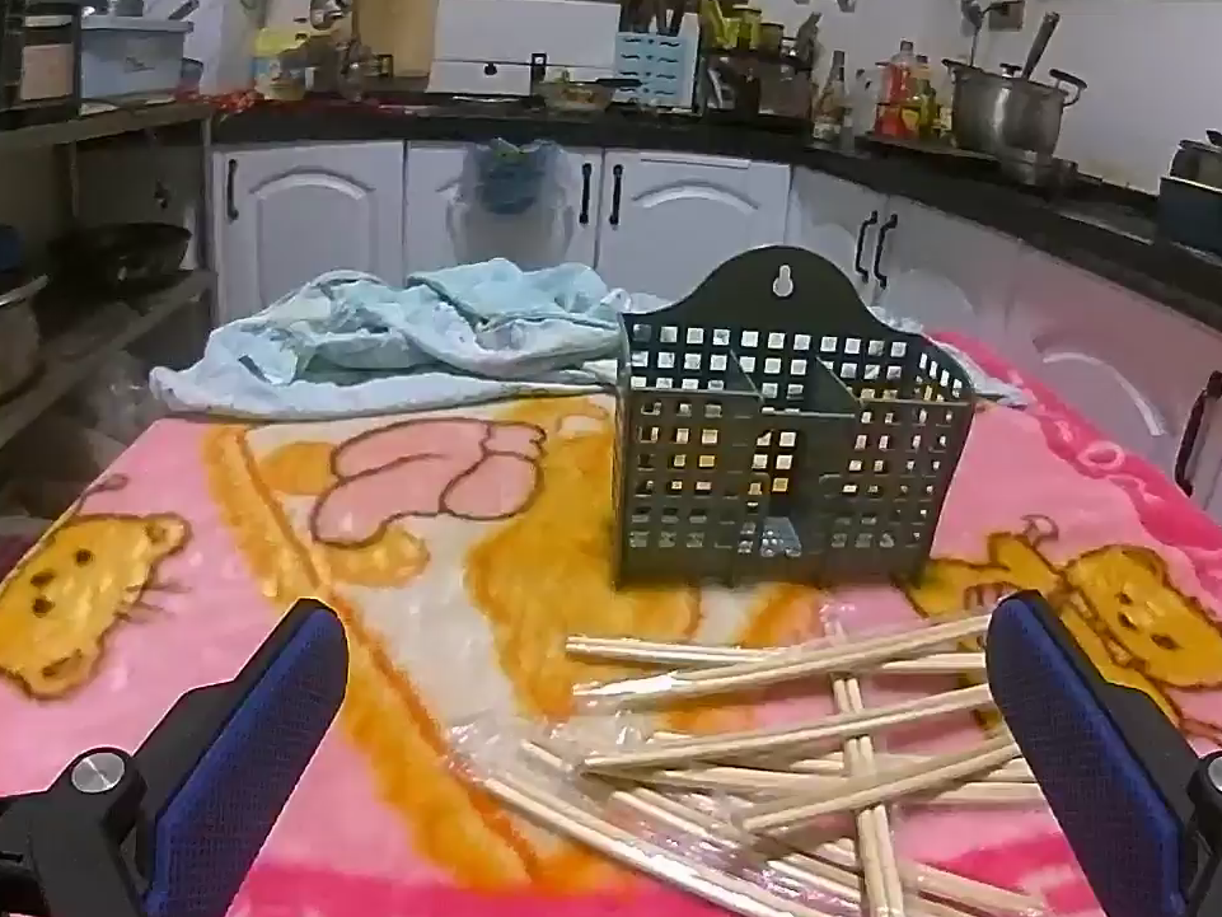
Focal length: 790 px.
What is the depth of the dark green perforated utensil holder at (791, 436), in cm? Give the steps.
Actual size ≈ 17.4 cm
Opposite edges: (794, 251), (794, 581)
Size in the image = 581 - 251 = 330 px
Distance from the camera = focal length × actual size / size in the image = 790 × 17.4 / 330 = 41.7 cm
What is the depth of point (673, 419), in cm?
35.6
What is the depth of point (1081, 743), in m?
0.078
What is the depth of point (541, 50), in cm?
193.5
